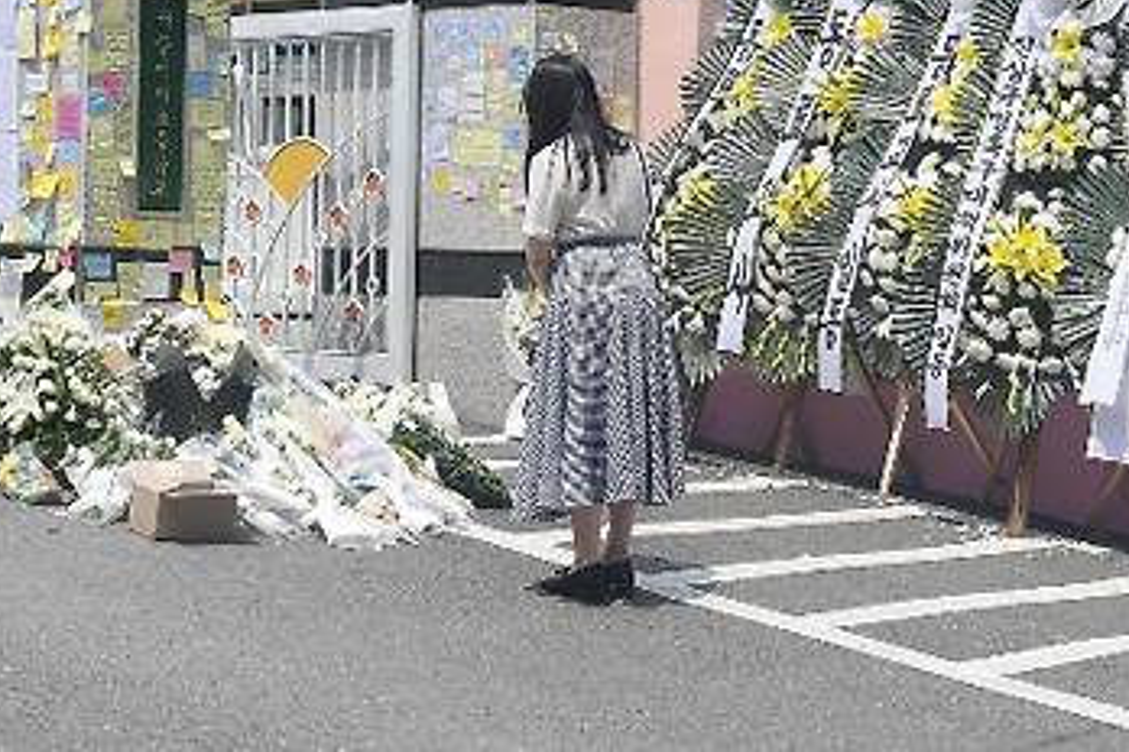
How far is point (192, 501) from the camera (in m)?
9.336
